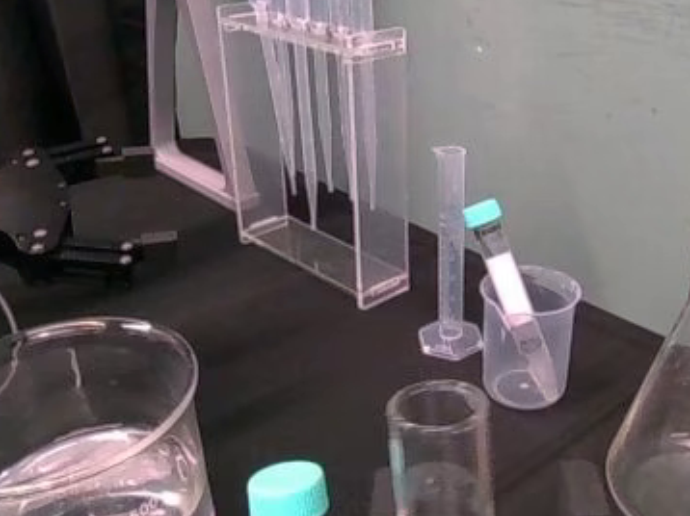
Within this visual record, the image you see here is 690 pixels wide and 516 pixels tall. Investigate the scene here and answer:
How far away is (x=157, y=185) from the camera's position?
2.539 ft

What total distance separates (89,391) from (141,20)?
0.75 meters

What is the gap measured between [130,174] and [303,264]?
0.17 meters

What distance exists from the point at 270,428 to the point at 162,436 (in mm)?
191

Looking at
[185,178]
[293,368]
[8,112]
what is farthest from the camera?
[8,112]

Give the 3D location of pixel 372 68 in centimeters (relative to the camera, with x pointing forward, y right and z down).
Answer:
(48.5, 1.9, -12.2)

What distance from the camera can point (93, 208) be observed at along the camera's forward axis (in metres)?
0.73

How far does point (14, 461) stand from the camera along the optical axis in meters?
0.30

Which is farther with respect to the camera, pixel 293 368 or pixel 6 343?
pixel 293 368

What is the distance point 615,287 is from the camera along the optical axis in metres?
0.85

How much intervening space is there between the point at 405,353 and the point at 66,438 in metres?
0.24

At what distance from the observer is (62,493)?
0.25m

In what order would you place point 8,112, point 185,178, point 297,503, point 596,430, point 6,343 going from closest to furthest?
point 297,503 < point 6,343 < point 596,430 < point 185,178 < point 8,112

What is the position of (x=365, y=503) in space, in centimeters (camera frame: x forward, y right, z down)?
(38.1, 1.1, 12.1)

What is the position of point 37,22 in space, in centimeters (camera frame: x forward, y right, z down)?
(104.6, -40.3, -31.4)

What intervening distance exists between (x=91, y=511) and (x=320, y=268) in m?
0.36

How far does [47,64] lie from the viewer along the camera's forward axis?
1070 millimetres

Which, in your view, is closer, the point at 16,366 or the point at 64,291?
the point at 16,366

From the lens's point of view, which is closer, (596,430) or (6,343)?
(6,343)

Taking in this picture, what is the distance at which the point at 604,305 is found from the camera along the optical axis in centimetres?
87.0

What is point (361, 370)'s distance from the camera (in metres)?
0.48

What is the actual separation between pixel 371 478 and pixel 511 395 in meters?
0.10

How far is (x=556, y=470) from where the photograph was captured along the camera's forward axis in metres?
0.39
